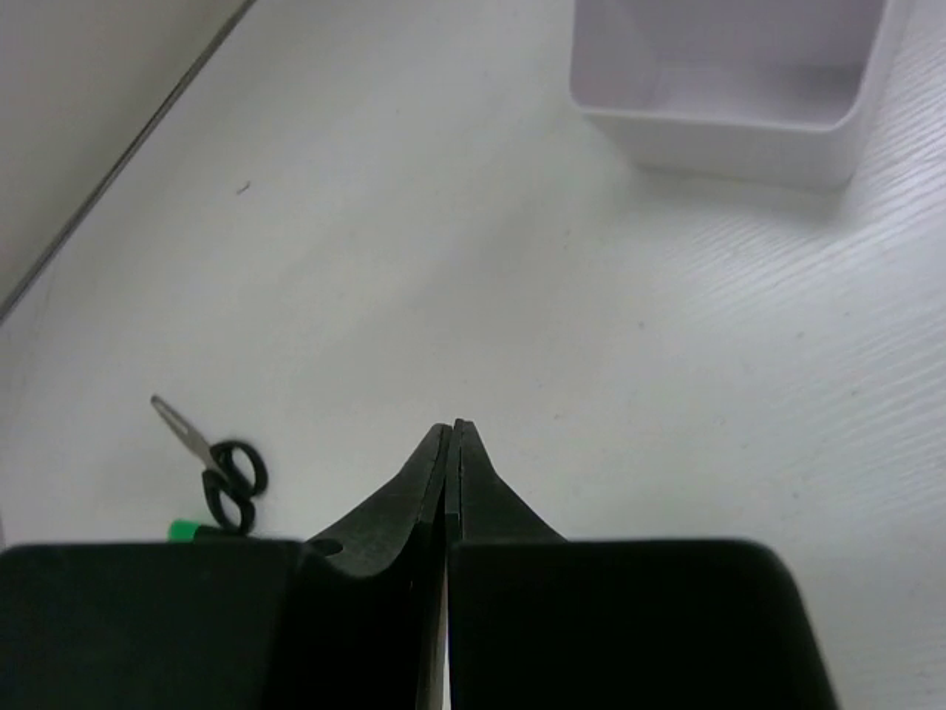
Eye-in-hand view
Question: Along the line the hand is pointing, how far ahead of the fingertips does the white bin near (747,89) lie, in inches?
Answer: 6.3 in.

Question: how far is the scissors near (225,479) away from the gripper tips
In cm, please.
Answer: 32.4 cm.

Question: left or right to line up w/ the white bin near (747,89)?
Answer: Right.

